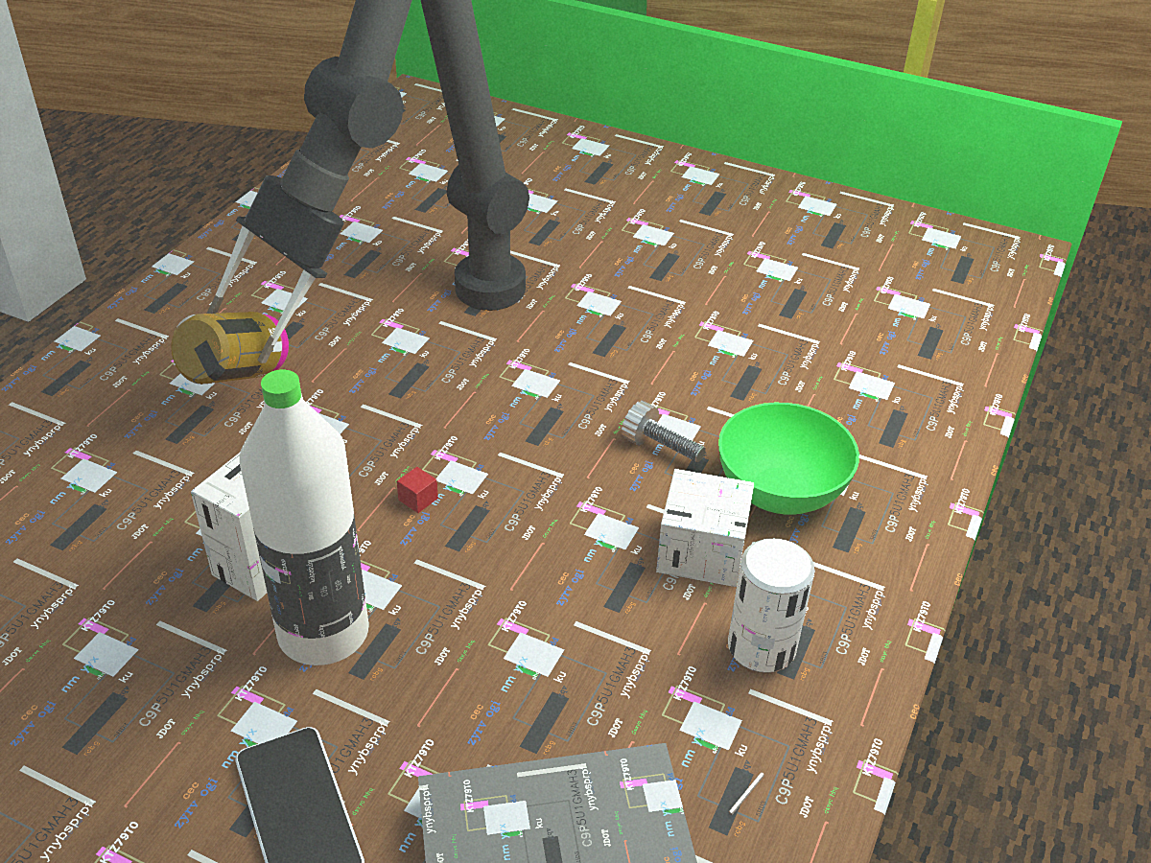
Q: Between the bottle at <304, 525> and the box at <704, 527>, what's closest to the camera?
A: The bottle.
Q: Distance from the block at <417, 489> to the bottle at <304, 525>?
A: ~0.27 m.
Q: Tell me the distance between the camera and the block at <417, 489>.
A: ~1.32 m.
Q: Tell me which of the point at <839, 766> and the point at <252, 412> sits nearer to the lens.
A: The point at <839, 766>.
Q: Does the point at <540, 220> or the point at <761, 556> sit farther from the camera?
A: The point at <540, 220>.
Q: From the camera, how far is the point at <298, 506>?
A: ~1.04 m.
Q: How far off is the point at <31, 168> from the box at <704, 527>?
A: ~2.11 m.
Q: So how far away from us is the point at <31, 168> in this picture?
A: ~2.74 m.
